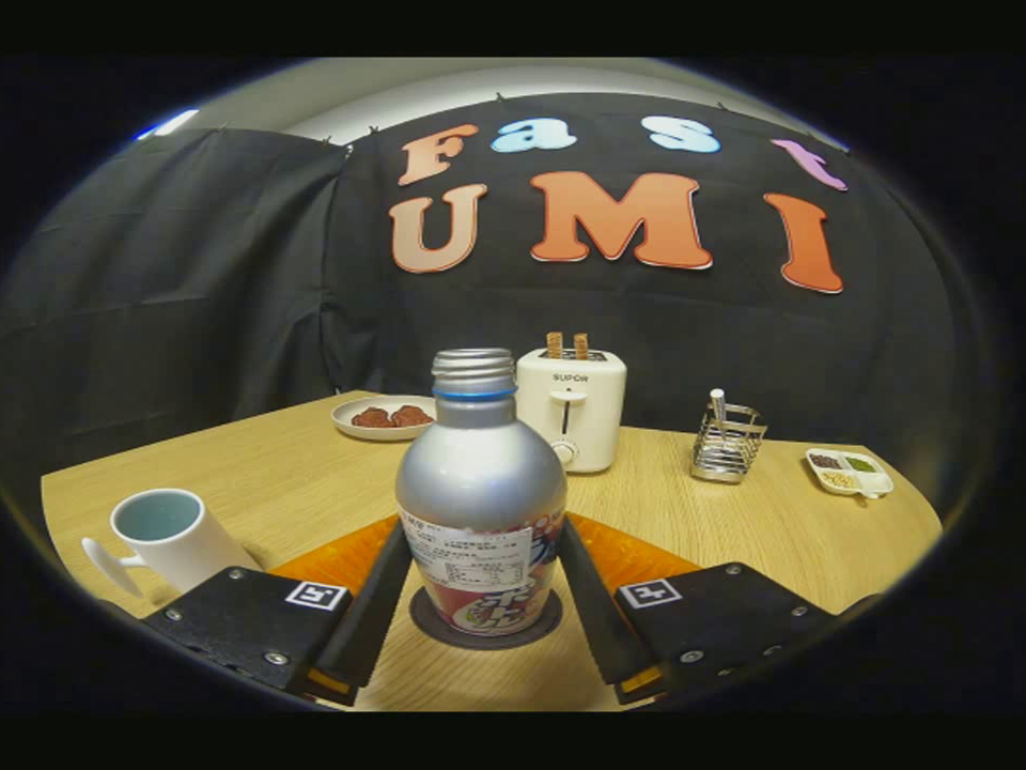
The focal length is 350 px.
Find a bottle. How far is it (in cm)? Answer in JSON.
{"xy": [482, 474], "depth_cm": 10.6}
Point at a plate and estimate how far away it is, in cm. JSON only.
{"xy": [377, 434], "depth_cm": 49.8}
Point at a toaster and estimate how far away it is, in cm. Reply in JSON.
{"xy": [573, 386], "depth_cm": 38.8}
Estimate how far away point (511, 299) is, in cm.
75.7
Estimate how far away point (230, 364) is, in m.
0.67
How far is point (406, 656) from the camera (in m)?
0.15
